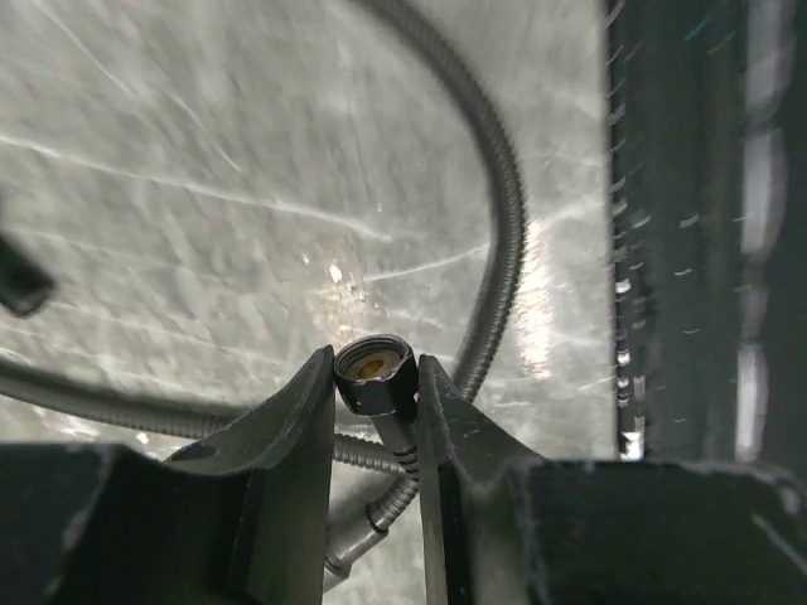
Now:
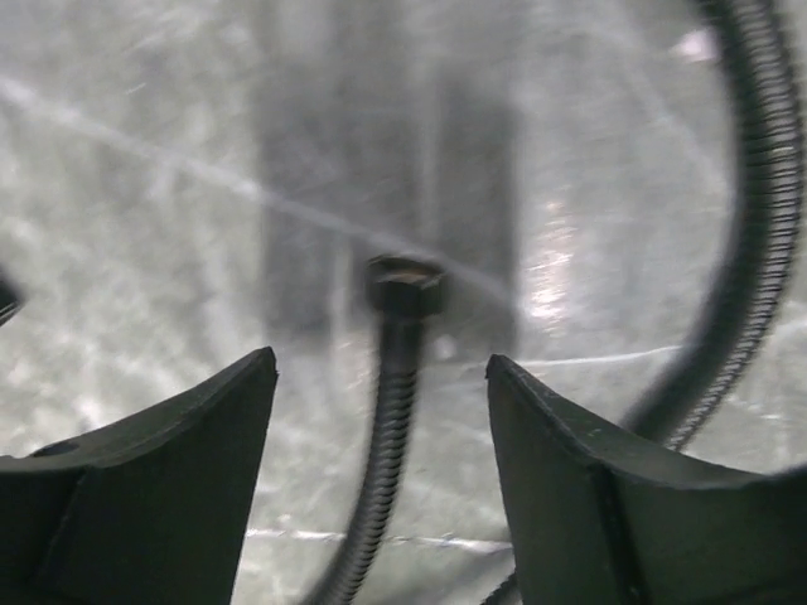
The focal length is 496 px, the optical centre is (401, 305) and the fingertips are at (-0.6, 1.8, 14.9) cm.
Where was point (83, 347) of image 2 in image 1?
[99, 318]
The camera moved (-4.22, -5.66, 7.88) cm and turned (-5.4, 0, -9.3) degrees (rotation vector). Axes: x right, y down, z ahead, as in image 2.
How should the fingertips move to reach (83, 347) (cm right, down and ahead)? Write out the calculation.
In image 1: (99, 318)
Lens distortion: small
With the camera's turn undone = (99, 318) rotated by (5.4, 0, 9.3) degrees = (103, 222)
Shift in y = 222 − 347 = -125 px
Pixels from centre = 222 − 305 = -83 px
Depth = (focal length × move down − pixels from centre × move ahead) ÷ shift = (496 × (-5.66) − (-83) × 7.88) ÷ (-125) = (-2807.36 − (-654.04)) ÷ (-125) = -2153.32 ÷ (-125) = 17.2 cm
Right of the camera ≈ -11.2 cm
Down from the camera ≈ 1.5 cm
From the fingertips = (right, down, depth) − fingertips = (-11.2, 1.5, 17.2) − (-0.6, 1.8, 14.9) = (-10.6, -0.3, 2.3) cm
Would closing now pinch that exact spot? no
